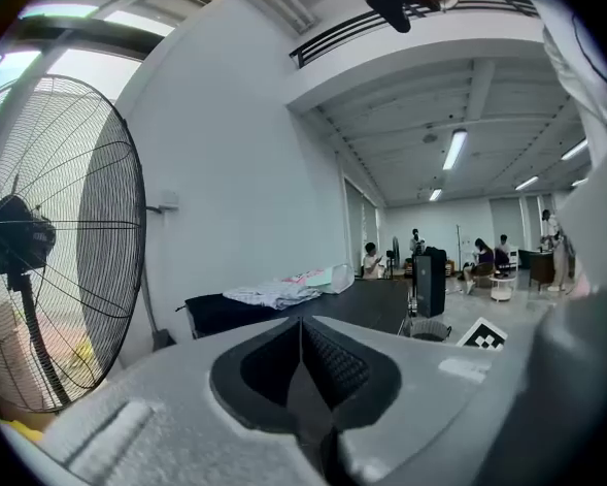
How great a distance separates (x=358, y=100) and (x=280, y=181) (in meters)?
1.401

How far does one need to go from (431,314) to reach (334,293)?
2.727 metres

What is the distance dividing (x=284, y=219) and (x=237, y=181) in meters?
0.424

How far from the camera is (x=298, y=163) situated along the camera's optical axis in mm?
1290

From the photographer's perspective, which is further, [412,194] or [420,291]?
[412,194]

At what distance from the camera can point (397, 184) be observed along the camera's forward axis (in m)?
3.541

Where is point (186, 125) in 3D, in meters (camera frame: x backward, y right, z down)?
(-0.550, -0.589, -0.585)

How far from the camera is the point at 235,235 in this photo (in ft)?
2.585

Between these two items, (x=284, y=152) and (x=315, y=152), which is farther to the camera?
(x=315, y=152)

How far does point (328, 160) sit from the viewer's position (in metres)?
1.822

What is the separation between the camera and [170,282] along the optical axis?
51.5cm

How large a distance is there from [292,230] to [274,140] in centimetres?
71.8

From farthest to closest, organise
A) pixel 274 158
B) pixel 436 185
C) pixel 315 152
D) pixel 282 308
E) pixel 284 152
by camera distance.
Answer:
pixel 436 185
pixel 315 152
pixel 284 152
pixel 274 158
pixel 282 308

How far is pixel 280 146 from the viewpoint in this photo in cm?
111.8

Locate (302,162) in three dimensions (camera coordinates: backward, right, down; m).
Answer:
(-1.347, -0.010, -0.749)

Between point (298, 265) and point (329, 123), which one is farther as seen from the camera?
point (329, 123)

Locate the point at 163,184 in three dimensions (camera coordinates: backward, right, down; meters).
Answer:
(-0.502, -0.594, -0.246)

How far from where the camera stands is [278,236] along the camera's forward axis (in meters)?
1.048

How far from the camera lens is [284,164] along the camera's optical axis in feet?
3.764

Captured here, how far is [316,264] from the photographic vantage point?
1412mm

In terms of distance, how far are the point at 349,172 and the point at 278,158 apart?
1.939 meters

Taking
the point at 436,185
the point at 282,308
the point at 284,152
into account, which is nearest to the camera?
the point at 282,308

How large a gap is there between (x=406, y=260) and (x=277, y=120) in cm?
483.7
